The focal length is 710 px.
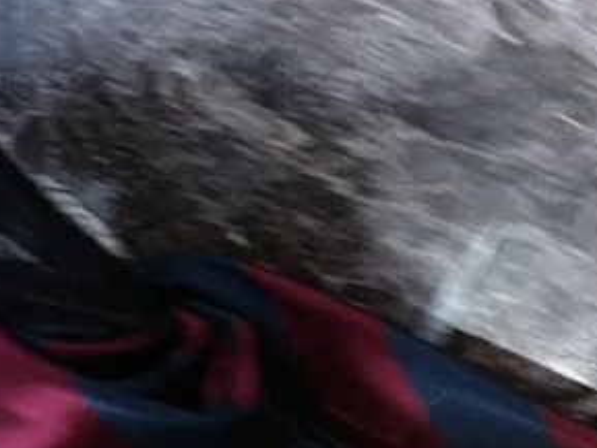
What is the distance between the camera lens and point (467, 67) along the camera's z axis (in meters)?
0.10

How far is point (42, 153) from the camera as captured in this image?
173 mm

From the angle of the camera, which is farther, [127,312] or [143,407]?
[127,312]

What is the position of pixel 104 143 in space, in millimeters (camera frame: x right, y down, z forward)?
(-44, -18, 156)

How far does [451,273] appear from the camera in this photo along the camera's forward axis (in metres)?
0.11

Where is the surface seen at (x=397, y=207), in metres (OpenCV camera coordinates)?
(0.016, -0.003, 0.111)

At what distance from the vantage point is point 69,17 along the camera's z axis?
15.7 centimetres

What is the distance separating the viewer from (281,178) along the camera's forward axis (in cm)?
12.5

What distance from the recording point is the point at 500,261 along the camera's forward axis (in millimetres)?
102

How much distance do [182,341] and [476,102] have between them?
2.40 inches

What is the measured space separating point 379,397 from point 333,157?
0.04 m

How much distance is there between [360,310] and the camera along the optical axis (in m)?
0.11

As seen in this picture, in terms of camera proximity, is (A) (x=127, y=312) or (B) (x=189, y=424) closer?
(B) (x=189, y=424)

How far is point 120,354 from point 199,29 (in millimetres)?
63

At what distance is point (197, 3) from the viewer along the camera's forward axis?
5.16 inches

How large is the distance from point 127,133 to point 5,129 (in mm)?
56

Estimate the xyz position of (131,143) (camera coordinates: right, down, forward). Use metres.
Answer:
(-0.036, -0.018, 0.150)

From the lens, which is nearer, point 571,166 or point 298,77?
point 571,166

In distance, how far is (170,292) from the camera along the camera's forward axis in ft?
0.43

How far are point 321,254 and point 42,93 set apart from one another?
0.09 metres
